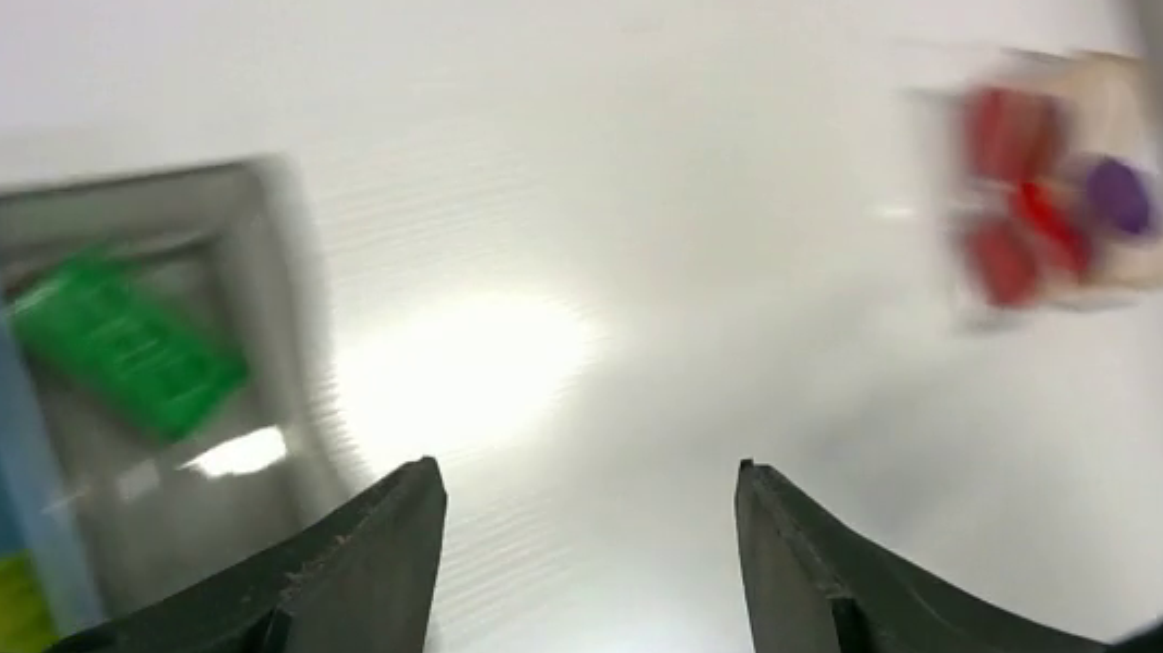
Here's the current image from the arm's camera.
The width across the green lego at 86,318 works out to 33 mm.
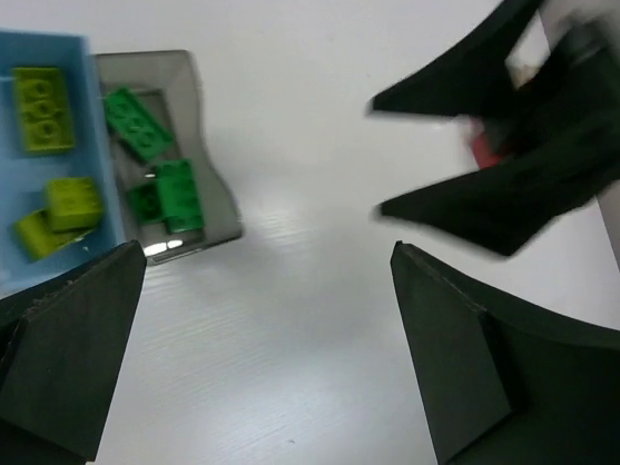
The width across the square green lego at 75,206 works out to 35 mm.
